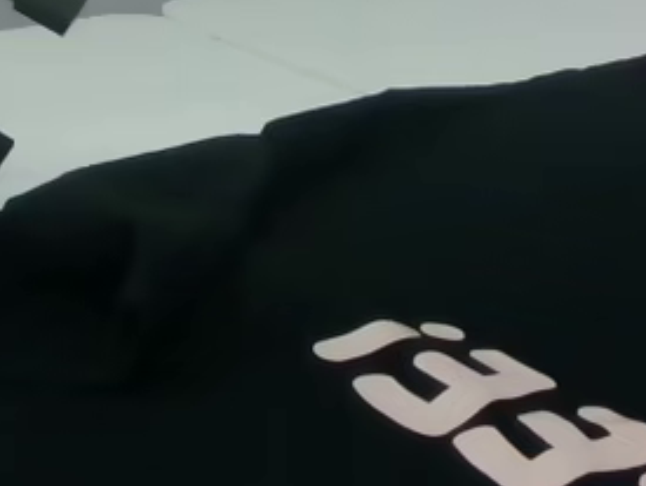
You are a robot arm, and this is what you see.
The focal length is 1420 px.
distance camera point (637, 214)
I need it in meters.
0.552
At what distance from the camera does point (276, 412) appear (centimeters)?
40.6
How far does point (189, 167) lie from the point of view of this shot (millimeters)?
549
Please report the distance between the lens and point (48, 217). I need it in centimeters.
46.7
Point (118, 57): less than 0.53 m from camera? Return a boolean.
False
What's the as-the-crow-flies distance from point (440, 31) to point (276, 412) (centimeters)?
44.1
